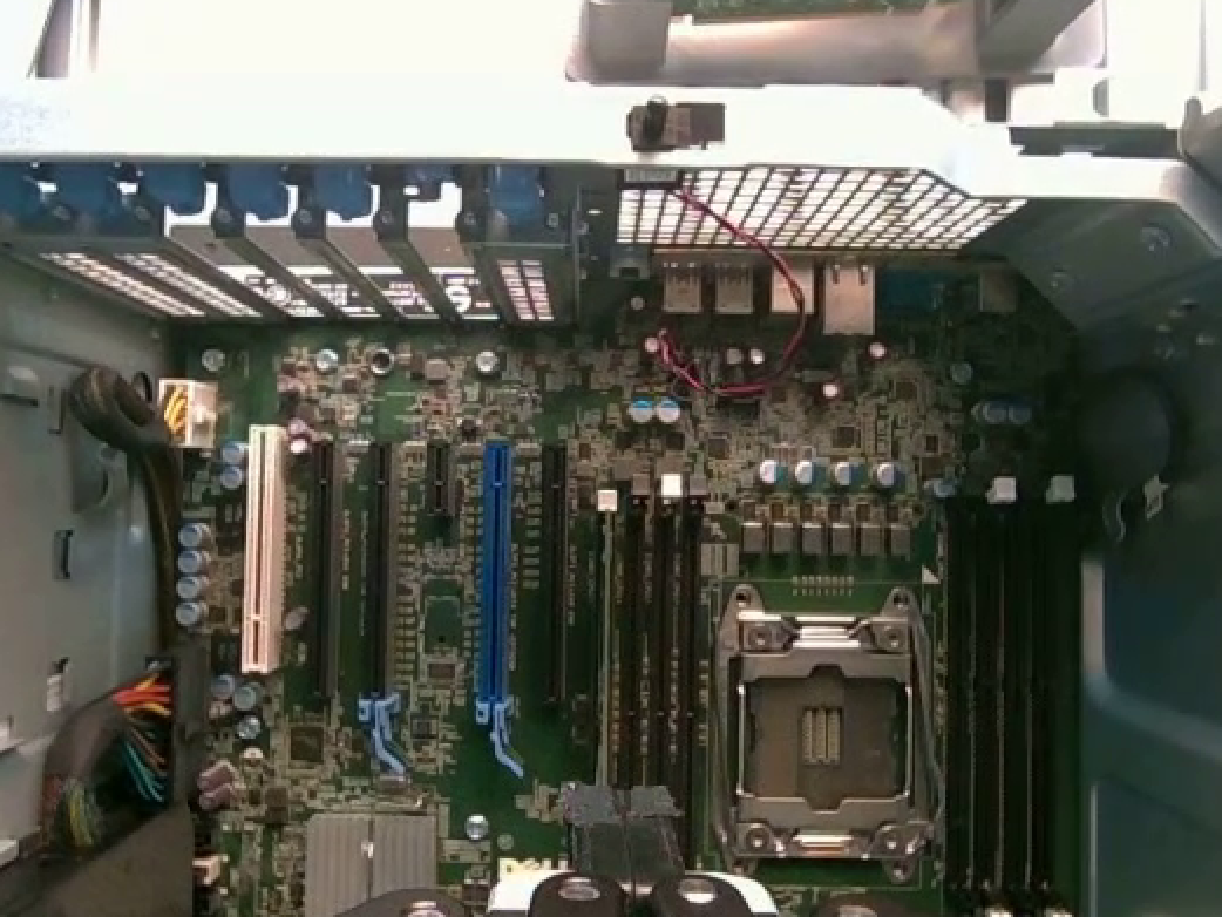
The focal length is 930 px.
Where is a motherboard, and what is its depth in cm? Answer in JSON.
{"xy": [554, 571], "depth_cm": 32.5}
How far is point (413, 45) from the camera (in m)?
0.356
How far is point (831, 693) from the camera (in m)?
0.326
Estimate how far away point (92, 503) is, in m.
0.291
